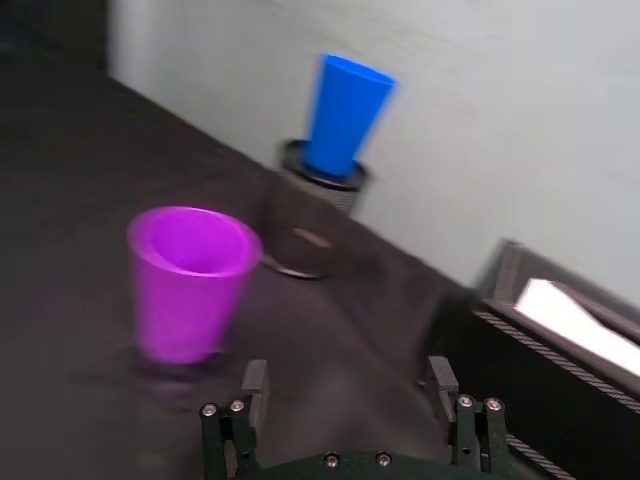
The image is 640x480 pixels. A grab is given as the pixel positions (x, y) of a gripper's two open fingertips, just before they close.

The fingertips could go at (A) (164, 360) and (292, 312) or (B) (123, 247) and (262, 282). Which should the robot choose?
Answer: B

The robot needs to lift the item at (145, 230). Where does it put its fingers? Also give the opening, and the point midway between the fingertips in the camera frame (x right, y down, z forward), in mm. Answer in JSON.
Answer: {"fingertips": [[113, 264], [260, 288]], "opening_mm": 85, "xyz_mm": [-75, 22, 232]}

